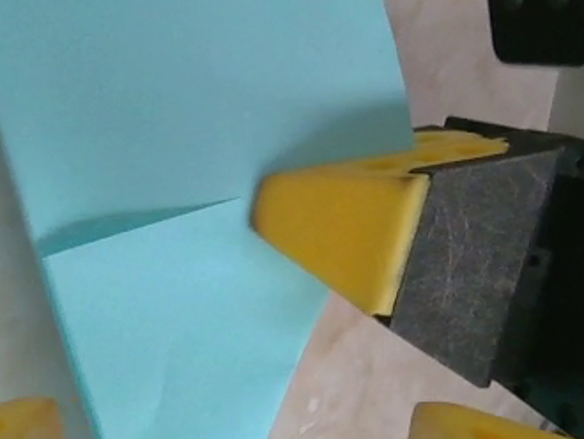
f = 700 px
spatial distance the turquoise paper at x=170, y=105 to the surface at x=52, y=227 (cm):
4.0
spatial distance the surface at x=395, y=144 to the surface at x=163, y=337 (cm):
7.4
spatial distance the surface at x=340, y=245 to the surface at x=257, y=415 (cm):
5.2
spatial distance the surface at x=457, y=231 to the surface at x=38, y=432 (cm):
10.4
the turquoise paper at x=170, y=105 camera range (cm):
16.1
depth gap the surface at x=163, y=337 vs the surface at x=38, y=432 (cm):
8.2
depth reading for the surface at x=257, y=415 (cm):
17.8
